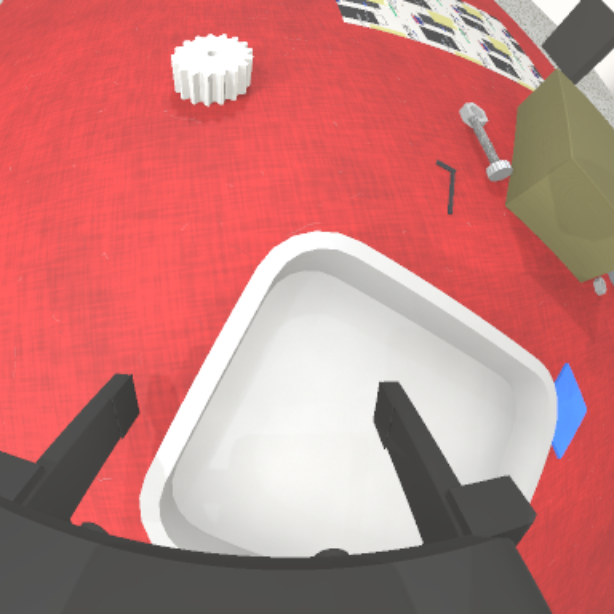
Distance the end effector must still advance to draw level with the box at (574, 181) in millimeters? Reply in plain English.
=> Along the gripper's pointing direction, the box at (574, 181) lies ahead of the fingertips by 48 mm.
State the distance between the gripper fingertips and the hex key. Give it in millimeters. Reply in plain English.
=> The hex key sits 169 mm from the gripper's fingertips.
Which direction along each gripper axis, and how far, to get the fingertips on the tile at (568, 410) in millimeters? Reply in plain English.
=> In the end effector's own frame, reaching the tile at (568, 410) takes a move of 203 mm to the right, 48 mm down and 33 mm forward.
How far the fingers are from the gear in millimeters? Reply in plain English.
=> The gear sits 167 mm from the gripper's fingertips.
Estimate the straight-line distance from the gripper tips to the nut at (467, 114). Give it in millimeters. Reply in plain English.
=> The gap between the jaw tips and the nut at (467, 114) is about 243 mm.
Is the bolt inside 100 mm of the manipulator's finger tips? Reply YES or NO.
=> NO
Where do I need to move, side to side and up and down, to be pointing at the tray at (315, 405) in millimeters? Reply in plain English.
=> The gripper is lined up with the tray once it moves 24 mm to the right and 15 mm down.
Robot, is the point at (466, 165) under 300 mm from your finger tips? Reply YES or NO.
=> YES
